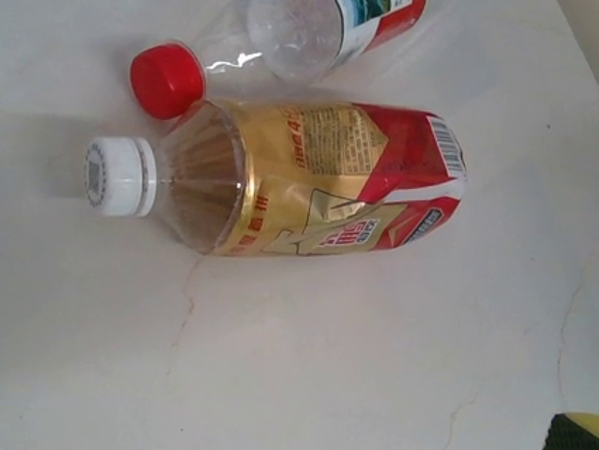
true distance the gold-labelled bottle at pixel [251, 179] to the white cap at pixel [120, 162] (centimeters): 4.8
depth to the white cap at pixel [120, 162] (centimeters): 19.8
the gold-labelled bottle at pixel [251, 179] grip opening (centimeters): 6.3
